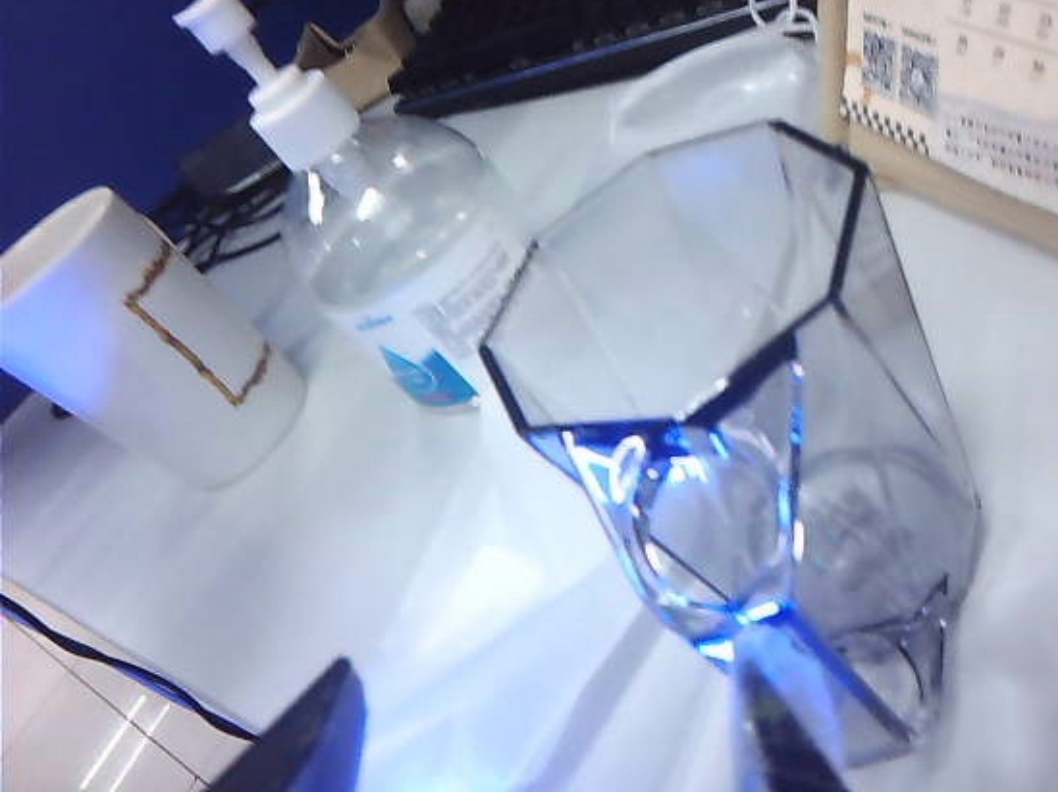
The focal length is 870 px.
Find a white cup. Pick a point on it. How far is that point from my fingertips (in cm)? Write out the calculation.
Where the fingertips would meet: at (545, 668), depth ≈ 9.6 cm
White cup: at (118, 330), depth ≈ 33.9 cm
Forward = object depth − fingertip depth = 33.9 − 9.6 = 24.3 cm
Right of the fingertips ≈ -18.7 cm
Down from the fingertips ≈ -3.6 cm
Total distance = √(forward² + right² + down²) = √(24.3² + (-18.7)² + (-3.6)²) = 30.9 cm
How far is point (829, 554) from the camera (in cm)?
15.7
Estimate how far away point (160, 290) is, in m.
0.350
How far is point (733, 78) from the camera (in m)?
0.357
